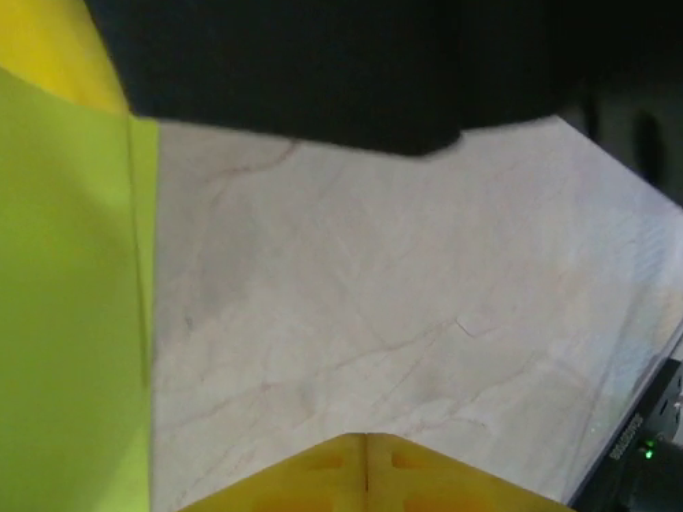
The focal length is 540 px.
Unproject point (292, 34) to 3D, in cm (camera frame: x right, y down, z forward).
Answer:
(-0.5, -2.1, 5.1)

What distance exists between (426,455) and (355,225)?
71mm

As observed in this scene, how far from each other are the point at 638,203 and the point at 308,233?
23.6 centimetres

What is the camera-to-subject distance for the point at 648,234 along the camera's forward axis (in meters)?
0.311

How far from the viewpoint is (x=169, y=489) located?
11.5cm

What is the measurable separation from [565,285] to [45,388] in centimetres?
21.2

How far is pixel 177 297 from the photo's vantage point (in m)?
0.109

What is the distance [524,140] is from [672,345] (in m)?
0.300

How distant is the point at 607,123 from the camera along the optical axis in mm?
51

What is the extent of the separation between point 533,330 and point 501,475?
0.212ft

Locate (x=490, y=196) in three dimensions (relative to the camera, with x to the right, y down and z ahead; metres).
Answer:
(0.051, -0.020, 0.183)

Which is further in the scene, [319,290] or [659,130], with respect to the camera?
[319,290]

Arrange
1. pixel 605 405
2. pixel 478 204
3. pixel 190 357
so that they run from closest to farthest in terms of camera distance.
pixel 190 357 → pixel 478 204 → pixel 605 405

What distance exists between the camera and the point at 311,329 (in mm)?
136

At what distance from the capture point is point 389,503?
0.222 feet

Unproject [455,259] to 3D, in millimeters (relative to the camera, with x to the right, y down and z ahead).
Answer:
(37, 1, 174)

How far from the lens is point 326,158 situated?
13.0 cm

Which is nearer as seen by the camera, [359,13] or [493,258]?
[359,13]

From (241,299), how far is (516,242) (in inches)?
4.78

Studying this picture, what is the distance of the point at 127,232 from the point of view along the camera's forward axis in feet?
0.328

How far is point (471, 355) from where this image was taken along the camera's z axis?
0.193 metres

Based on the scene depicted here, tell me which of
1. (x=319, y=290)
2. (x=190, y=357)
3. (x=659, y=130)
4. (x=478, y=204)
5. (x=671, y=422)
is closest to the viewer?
(x=659, y=130)

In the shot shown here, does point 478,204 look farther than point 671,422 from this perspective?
No
